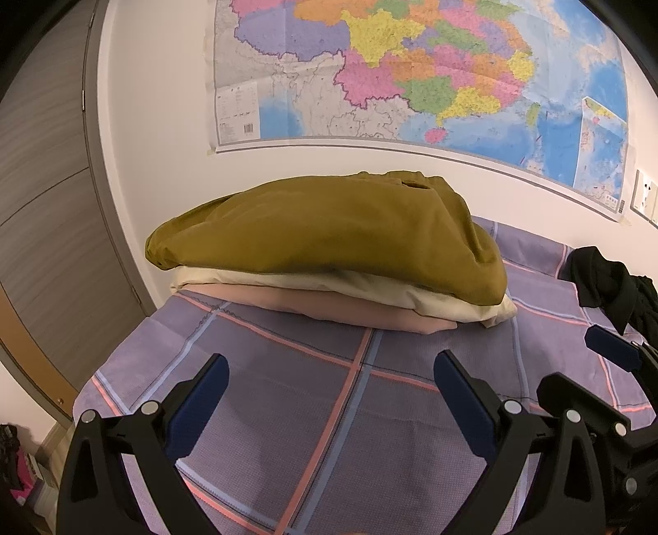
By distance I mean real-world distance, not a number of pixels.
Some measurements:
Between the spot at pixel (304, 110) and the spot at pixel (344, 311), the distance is 40.5 cm.
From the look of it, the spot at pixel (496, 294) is 20.7 cm from the camera.
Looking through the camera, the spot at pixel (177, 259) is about 28.2 cm away.
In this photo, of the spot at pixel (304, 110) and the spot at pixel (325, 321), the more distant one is the spot at pixel (304, 110).
